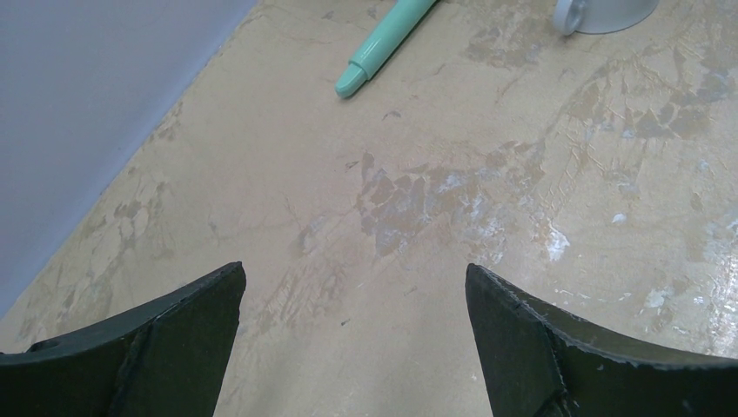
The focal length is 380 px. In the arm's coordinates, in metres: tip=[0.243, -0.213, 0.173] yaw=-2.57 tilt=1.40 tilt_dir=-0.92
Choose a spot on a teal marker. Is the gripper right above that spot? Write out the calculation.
Teal marker: at (395, 26)
Spot straight below the gripper: (444, 347)
Error right in the image ≈ -0.014 m
Error up in the image ≈ 0.339 m
Image right, in the arm's axes = (cos(yaw), sin(yaw)) = (cos(-2.57), sin(-2.57)) = (-0.841, -0.541)
Image up, in the arm's axes = (-sin(yaw), cos(yaw)) = (0.541, -0.841)
Move = error right × image right + error up × image up = -0.014 × (-0.841, -0.541) + 0.339 × (0.541, -0.841) = (0.195, -0.278) m
Goal = tip + move = (0.243, -0.213) + (0.195, -0.278) = (0.438, -0.491) m
Length of the move = √(0.195² + (-0.278)²) = 0.340 m
Lined up (within 0.02 m)? 0.340 ≥ 0.02, so no
